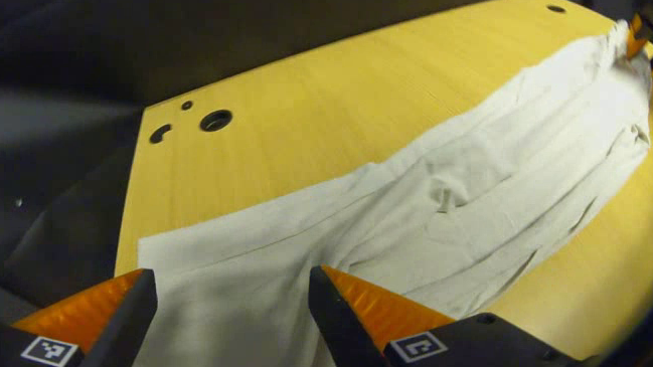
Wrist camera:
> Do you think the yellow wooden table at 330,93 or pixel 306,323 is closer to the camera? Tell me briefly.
That's pixel 306,323.
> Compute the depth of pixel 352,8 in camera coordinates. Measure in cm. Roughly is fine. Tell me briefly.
Approximately 50 centimetres.
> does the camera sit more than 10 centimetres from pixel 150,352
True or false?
true
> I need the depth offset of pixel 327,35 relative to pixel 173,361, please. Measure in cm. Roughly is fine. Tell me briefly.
33 centimetres farther.
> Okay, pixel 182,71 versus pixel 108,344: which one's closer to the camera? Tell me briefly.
It looks like pixel 108,344 is nearer.
